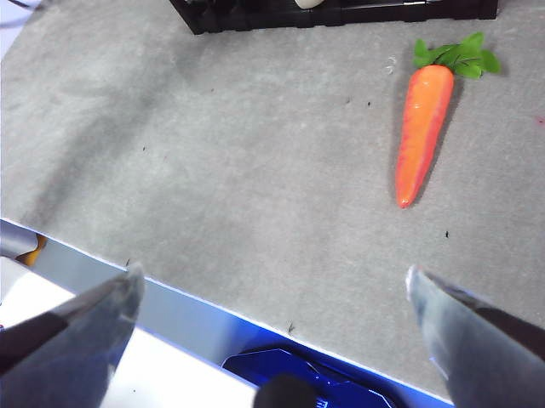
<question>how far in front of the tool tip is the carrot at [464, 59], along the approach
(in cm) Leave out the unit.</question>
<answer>28.1</answer>
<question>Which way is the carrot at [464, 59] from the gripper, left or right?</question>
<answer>right</answer>
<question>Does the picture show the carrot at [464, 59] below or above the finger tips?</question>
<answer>above</answer>
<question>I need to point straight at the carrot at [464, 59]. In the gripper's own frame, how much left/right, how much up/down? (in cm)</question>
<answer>right: 17.9, up: 6.7</answer>
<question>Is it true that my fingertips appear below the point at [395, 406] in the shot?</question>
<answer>no</answer>
